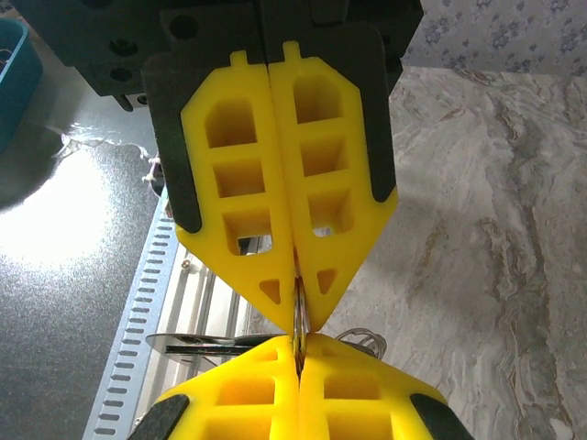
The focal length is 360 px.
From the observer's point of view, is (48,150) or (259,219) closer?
(259,219)

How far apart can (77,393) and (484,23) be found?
0.752 m

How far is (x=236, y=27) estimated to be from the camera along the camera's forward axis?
0.079 metres

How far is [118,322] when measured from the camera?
1.188 feet

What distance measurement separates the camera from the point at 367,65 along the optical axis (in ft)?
0.259

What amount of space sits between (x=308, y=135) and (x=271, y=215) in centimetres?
2.0

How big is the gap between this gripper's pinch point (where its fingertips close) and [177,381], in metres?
0.288

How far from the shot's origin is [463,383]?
1.103 feet

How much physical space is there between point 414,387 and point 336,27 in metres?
0.075

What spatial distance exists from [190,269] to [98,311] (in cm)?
10.0

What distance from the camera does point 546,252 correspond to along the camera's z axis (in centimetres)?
41.2

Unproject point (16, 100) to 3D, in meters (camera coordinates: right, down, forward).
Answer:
(-0.383, -0.166, 0.489)

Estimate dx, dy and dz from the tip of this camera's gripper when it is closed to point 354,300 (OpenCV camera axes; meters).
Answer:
(0.062, 0.049, 0.285)

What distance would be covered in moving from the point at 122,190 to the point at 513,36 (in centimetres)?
66.4

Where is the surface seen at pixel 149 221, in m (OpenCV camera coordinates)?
(-0.174, 0.001, 0.426)

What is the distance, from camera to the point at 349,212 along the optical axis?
8.5 centimetres

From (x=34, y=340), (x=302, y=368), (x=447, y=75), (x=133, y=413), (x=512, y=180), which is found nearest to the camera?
(x=302, y=368)

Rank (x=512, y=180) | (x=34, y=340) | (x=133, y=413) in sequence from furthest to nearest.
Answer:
(x=512, y=180) → (x=34, y=340) → (x=133, y=413)

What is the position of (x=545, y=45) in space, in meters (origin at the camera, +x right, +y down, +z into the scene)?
(0.430, -0.301, 0.609)

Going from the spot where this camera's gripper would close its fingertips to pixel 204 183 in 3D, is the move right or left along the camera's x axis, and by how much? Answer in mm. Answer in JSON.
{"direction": "left", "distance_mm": 21}

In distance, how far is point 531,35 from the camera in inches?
23.45

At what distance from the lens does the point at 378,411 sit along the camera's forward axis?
5.9 cm

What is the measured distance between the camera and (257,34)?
0.079 metres

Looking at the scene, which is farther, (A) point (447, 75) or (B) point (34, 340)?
(A) point (447, 75)

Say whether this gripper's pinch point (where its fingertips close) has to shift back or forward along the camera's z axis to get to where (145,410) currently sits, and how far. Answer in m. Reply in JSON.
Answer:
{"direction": "forward", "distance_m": 0.227}

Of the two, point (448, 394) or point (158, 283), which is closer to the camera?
point (448, 394)

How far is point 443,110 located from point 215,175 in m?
0.542
